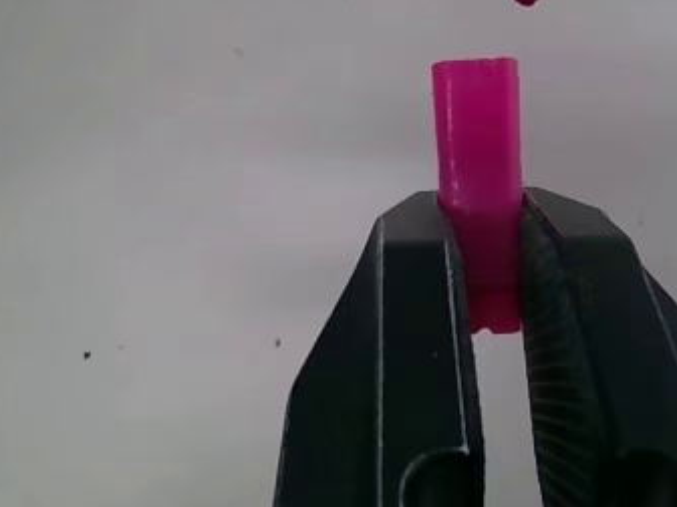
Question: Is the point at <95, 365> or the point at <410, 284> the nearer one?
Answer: The point at <410, 284> is the nearer one.

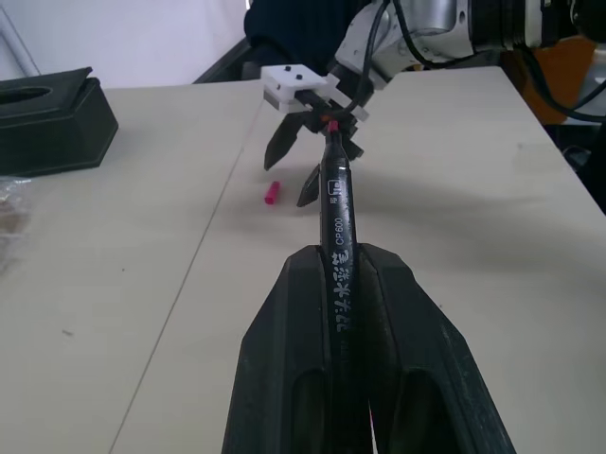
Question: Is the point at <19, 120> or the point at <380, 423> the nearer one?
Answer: The point at <380, 423> is the nearer one.

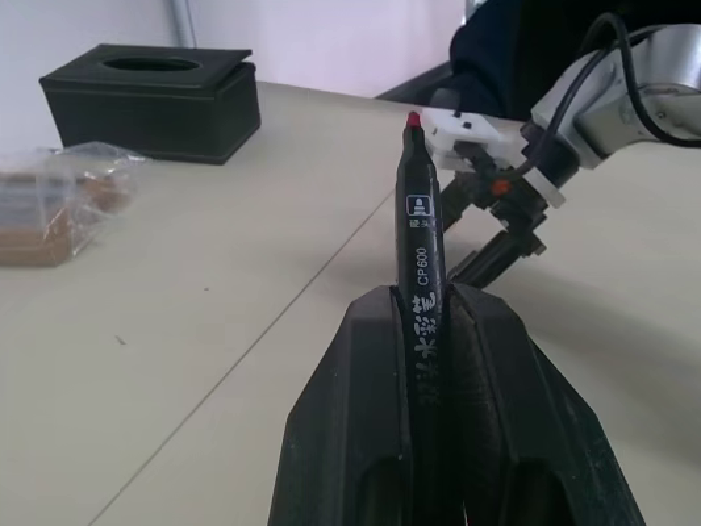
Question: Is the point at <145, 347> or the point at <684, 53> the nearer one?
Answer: The point at <684, 53> is the nearer one.

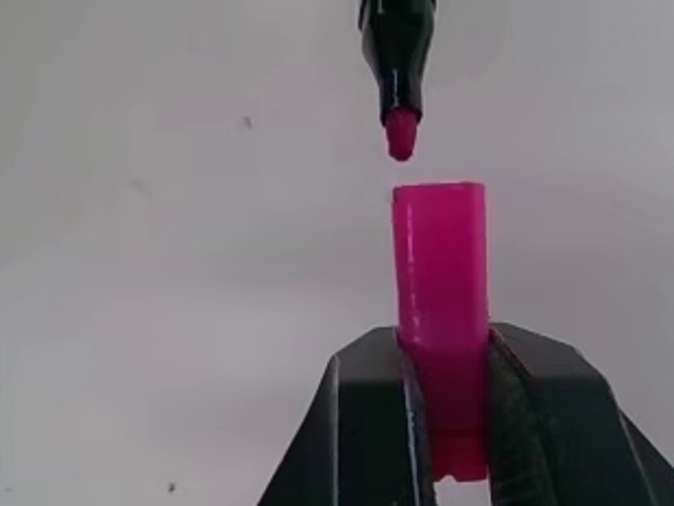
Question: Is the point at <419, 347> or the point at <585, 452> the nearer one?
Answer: The point at <585, 452> is the nearer one.

